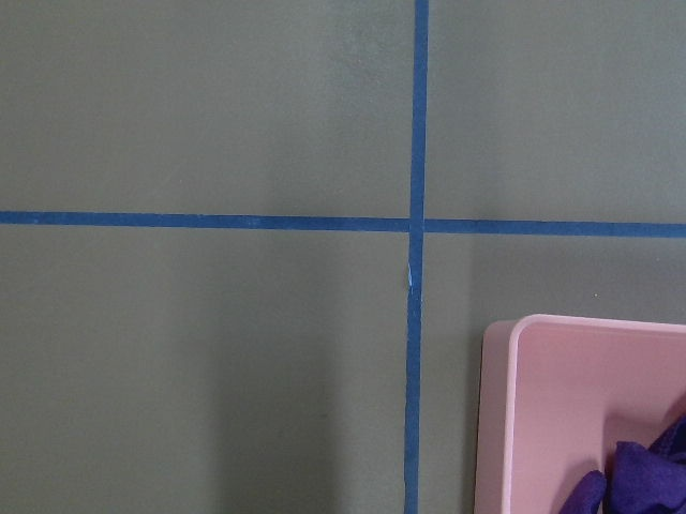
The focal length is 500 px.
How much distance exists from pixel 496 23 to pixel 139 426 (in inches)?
15.69

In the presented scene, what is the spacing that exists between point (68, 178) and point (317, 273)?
205 mm

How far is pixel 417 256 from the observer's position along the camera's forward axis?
361mm

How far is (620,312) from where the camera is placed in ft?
1.15

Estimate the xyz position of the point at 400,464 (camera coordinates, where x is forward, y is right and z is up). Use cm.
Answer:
(35.2, 4.0, -14.9)

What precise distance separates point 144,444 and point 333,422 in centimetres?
14.0

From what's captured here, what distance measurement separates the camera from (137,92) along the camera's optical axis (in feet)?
1.25

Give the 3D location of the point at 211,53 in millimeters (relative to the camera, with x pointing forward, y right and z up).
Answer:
(378, -101, 155)

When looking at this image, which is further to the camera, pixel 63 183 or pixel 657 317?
pixel 63 183

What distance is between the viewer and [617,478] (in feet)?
1.04

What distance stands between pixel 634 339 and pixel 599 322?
0.399 ft

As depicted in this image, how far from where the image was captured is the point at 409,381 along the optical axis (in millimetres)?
356

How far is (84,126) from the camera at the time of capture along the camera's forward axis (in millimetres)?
380

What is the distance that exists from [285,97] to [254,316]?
0.17 metres

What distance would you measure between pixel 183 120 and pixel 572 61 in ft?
0.96

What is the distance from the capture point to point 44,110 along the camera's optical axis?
1.256 feet

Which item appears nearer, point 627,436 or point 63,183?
point 627,436

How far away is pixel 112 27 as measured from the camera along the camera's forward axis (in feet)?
1.26

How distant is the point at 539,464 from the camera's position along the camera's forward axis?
34.3 cm

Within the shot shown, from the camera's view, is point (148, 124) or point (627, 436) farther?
point (148, 124)

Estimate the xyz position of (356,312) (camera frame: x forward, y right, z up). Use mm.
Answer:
(361, 9, -41)
